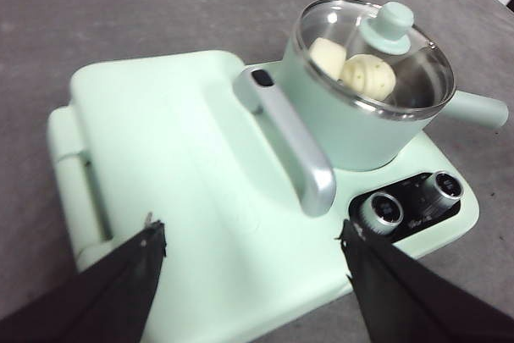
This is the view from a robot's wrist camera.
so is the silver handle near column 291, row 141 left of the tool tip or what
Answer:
Nope.
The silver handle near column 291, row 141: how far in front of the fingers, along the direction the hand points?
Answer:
About 6.6 in.
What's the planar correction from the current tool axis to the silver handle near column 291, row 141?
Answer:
Right 1.1 in; down 1.3 in.
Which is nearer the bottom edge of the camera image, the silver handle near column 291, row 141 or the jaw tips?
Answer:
The jaw tips.
